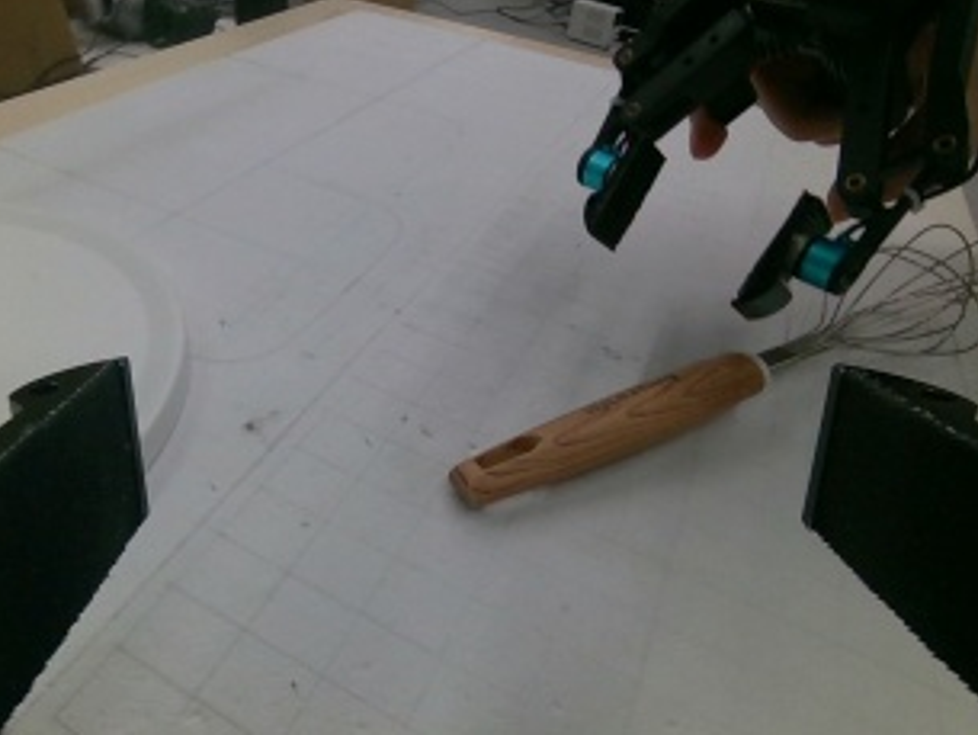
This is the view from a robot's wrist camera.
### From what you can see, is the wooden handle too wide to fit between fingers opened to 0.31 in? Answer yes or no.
yes

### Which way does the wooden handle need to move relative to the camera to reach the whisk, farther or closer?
farther

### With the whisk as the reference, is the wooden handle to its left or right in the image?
left

